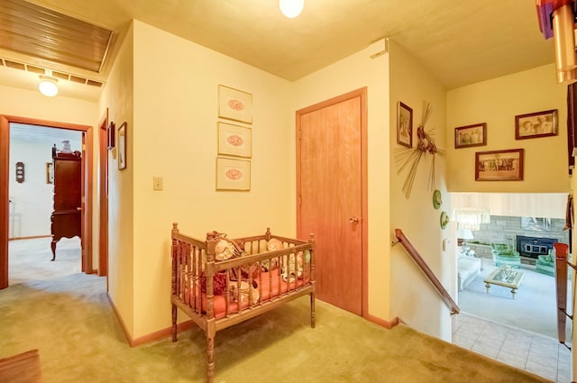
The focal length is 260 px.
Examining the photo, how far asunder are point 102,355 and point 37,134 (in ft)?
20.7

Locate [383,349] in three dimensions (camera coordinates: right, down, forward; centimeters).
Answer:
(71, 117, 193)

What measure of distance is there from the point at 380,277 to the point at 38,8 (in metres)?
3.35

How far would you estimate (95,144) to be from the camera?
146 inches

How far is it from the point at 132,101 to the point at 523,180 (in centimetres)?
396

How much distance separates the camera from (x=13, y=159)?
620 cm

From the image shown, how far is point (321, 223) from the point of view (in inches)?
109

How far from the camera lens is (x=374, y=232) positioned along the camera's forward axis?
2.34 metres

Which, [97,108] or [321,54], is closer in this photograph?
[321,54]

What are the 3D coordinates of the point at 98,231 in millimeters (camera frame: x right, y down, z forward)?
(-2657, 555, 3629)

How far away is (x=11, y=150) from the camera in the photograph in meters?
6.22

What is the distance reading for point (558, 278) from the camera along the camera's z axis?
2.05m

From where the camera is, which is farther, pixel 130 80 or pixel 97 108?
pixel 97 108

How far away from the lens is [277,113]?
294 cm

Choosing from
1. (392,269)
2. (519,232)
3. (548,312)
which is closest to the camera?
(392,269)

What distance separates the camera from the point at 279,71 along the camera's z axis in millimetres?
2850

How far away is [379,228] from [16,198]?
8.30 meters

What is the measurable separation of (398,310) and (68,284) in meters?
3.83

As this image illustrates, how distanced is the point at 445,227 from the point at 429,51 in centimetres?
219

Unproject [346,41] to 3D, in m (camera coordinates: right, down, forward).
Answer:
(0.51, -1.32, 2.29)

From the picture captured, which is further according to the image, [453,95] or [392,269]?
[453,95]

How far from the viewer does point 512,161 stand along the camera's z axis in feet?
9.68

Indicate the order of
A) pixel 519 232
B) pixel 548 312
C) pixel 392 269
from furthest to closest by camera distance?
pixel 519 232
pixel 548 312
pixel 392 269
